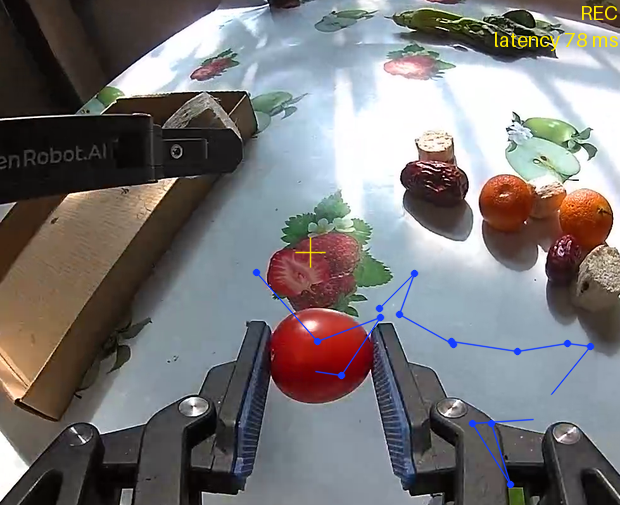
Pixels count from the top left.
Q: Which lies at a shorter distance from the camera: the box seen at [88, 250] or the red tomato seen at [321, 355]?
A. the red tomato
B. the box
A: A
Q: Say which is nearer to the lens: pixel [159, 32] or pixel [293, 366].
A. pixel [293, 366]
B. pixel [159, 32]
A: A
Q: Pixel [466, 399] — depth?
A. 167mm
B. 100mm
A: A
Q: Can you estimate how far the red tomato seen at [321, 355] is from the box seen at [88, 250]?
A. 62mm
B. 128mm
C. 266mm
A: C
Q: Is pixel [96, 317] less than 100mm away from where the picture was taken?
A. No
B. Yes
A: A
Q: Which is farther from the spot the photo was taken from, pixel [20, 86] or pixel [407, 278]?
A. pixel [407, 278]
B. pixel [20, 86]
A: B
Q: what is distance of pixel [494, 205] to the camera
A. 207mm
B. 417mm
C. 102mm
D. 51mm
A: A
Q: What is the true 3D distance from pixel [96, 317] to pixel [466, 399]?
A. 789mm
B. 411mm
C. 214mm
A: C
